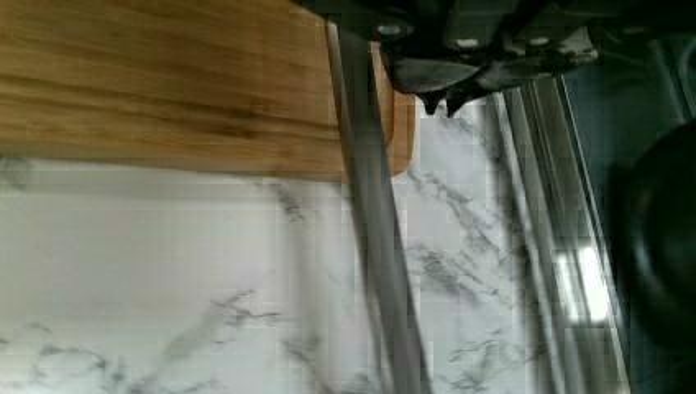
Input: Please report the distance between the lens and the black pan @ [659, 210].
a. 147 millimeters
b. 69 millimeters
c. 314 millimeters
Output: c
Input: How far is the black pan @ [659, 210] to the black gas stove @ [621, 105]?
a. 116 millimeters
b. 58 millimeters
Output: a
